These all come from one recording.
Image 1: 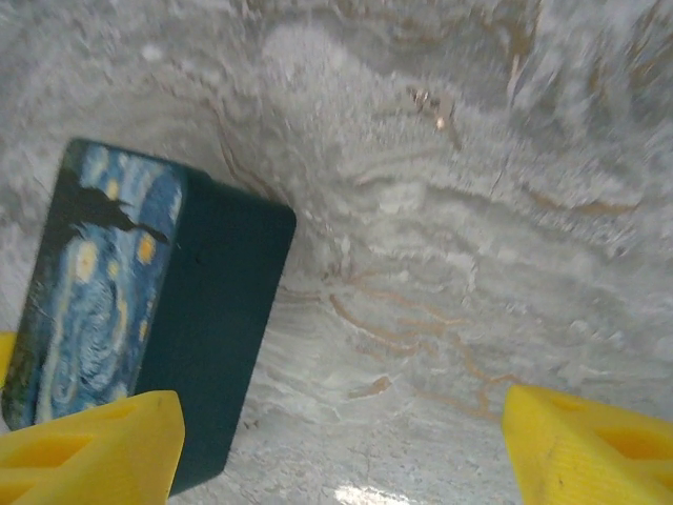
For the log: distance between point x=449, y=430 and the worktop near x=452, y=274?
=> Roughly 2.6 inches
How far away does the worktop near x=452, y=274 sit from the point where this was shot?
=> Roughly 7.0 inches
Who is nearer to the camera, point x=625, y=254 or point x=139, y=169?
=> Point x=625, y=254
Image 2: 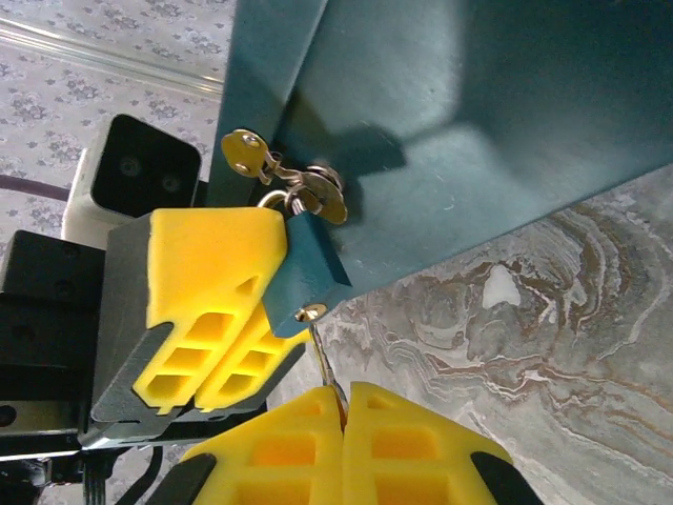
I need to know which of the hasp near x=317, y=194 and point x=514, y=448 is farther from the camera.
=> Point x=514, y=448
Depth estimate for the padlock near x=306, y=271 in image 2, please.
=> Roughly 4.0 inches
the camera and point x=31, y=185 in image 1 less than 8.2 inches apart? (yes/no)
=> No
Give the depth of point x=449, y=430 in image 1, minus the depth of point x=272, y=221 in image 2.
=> 2.5 inches
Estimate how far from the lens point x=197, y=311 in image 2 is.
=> Roughly 3.9 inches
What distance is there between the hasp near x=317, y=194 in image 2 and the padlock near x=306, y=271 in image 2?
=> Roughly 0.9 inches
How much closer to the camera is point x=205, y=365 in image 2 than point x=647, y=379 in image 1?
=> 0.8 inches
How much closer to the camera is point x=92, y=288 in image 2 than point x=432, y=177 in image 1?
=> 2.1 inches
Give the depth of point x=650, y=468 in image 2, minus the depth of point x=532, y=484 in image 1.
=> 0.8 inches
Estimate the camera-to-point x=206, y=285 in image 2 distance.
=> Roughly 3.9 inches
